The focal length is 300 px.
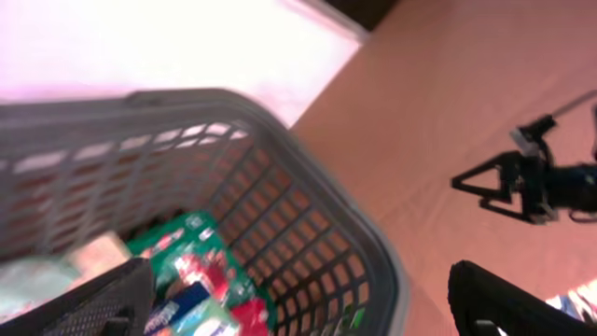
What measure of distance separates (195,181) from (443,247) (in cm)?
73.2

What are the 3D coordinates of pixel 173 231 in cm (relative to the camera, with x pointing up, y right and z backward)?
(-7.6, -15.2, -36.3)

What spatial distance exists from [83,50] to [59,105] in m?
0.211

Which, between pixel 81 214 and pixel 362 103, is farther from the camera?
pixel 362 103

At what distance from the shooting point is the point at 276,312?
399 mm

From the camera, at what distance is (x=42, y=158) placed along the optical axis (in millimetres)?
214

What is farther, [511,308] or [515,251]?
[515,251]

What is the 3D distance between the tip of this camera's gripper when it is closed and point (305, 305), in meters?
0.323

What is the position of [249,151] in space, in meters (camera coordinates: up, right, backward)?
(0.021, -0.065, -0.385)

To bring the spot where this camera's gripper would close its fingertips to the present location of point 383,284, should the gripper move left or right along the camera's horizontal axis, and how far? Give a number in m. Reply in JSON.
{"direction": "right", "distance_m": 0.087}

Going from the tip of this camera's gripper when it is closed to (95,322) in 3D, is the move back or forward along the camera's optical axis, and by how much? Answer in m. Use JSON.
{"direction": "back", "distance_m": 0.025}

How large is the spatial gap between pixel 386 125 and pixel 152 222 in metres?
0.668

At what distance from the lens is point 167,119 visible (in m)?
0.294

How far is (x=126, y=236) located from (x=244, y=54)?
14.90 inches

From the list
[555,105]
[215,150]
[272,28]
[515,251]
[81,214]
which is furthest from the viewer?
[515,251]

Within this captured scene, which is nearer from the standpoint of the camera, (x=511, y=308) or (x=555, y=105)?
(x=511, y=308)

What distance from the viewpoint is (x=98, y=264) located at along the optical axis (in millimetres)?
289

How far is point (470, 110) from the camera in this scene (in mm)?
757

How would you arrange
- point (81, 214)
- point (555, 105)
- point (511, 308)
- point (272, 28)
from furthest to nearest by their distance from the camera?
point (555, 105) → point (272, 28) → point (81, 214) → point (511, 308)

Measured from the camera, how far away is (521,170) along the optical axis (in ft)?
1.416

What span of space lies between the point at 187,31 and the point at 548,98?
0.768 meters

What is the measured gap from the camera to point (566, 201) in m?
0.392

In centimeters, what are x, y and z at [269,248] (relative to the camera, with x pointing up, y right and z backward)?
(-10.8, -4.2, -40.7)

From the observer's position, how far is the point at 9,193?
0.215 m

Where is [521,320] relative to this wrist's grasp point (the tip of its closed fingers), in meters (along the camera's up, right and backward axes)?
(0.001, 0.048, 0.031)

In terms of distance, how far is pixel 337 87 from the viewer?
0.911m

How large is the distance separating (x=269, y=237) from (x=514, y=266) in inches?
28.45
